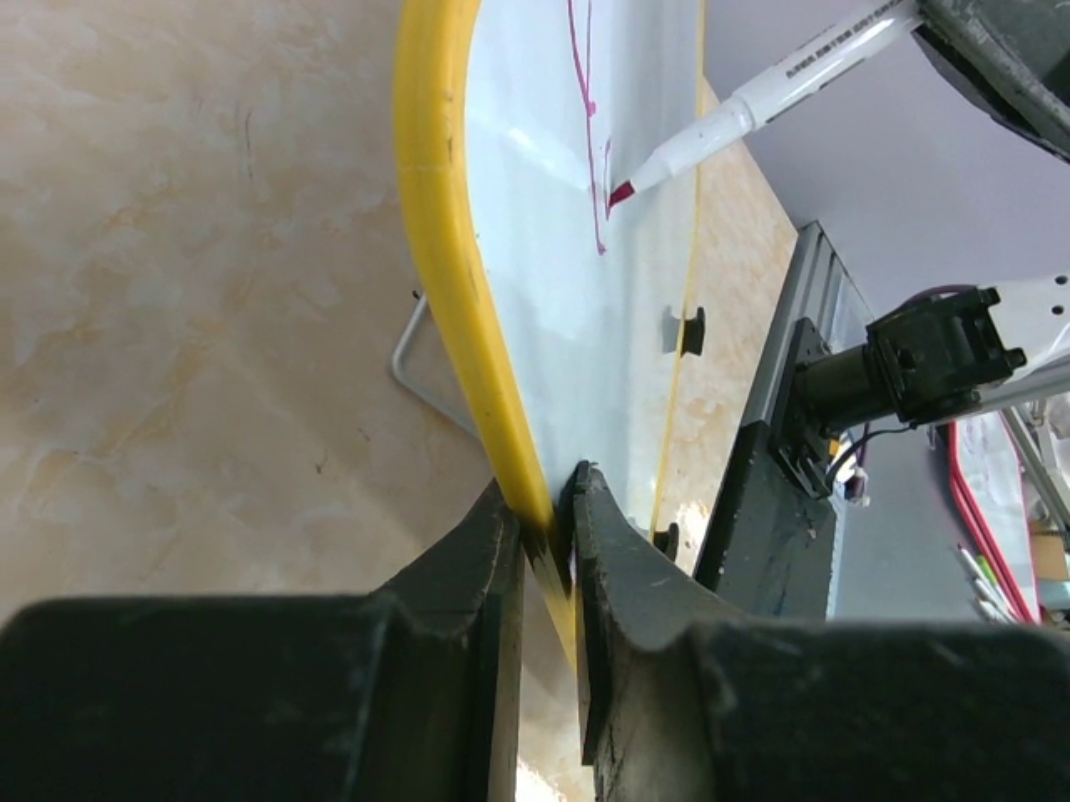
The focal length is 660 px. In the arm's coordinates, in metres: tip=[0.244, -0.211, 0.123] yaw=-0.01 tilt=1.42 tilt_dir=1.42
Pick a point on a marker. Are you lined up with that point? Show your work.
Marker: pixel (866, 32)
Where the gripper would land if lowered straight down: (328, 573)
Offset right in the image ≈ 0.014 m
Offset up in the image ≈ 0.082 m
Image right, in the arm's axes = (cos(yaw), sin(yaw)) = (cos(-0.01), sin(-0.01)) = (1.000, -0.010)
Image up, in the arm's axes = (-sin(yaw), cos(yaw)) = (0.010, 1.000)
Move = offset right * image right + offset up * image up = 0.014 * (1.000, -0.010) + 0.082 * (0.010, 1.000) = (0.015, 0.082) m
Goal = tip + move = (0.244, -0.211) + (0.015, 0.082) = (0.259, -0.129) m
Length of the move = sqrt(0.015^2 + 0.082^2) = 0.083 m
Lined up (within 0.02 m)? 0.083 >= 0.02, so no
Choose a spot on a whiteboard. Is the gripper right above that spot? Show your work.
Whiteboard: pixel (580, 84)
Where the gripper would land if lowered straight down: (328, 573)
Offset right in the image ≈ -0.032 m, ignoring height (the point only appears right of the landing spot because of the viewpoint)
Offset up in the image ≈ 0.067 m
Image right, in the arm's axes = (cos(yaw), sin(yaw)) = (cos(-0.01), sin(-0.01)) = (1.000, -0.010)
Image up, in the arm's axes = (-sin(yaw), cos(yaw)) = (0.010, 1.000)
Move = offset right * image right + offset up * image up = -0.032 * (1.000, -0.010) + 0.067 * (0.010, 1.000) = (-0.031, 0.067) m
Goal = tip + move = (0.244, -0.211) + (-0.031, 0.067) = (0.213, -0.144) m
Length of the move = sqrt((-0.031)^2 + 0.067^2) = 0.074 m
Lined up (within 0.02 m)? 0.074 >= 0.02, so no
